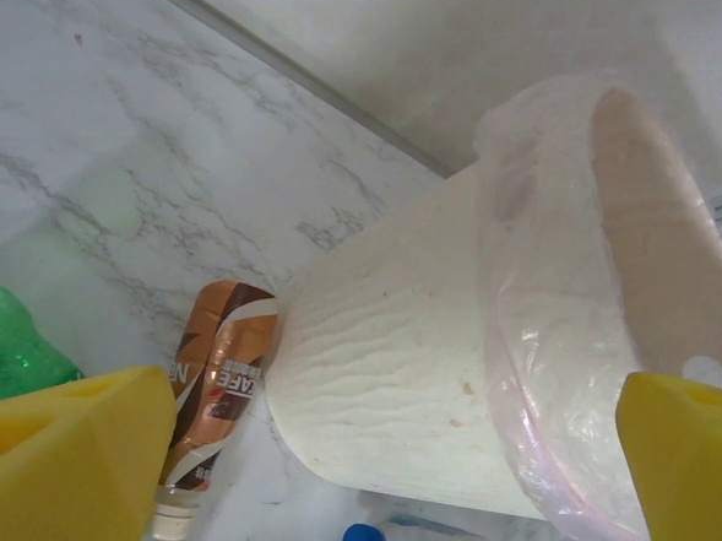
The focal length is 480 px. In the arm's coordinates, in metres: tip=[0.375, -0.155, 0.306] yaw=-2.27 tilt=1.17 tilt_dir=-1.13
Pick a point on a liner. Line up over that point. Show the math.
Liner: at (538, 357)
Going straight down, the gripper lands at: (50, 449)
Offset right in the image ≈ 0.114 m
Offset up in the image ≈ 0.033 m
Image right, in the arm's axes = (cos(yaw), sin(yaw)) = (cos(-2.27), sin(-2.27)) = (-0.644, -0.765)
Image up, in the arm's axes = (-sin(yaw), cos(yaw)) = (0.765, -0.644)
Move = offset right × image right + offset up × image up = 0.114 × (-0.644, -0.765) + 0.033 × (0.765, -0.644) = (-0.048, -0.108) m
Goal = tip + move = (0.375, -0.155) + (-0.048, -0.108) = (0.327, -0.263) m
Distance to move = √((-0.048)² + (-0.108)²) = 0.118 m
Lined up to begin with (within 0.02 m)? 0.118 ≥ 0.02, so no
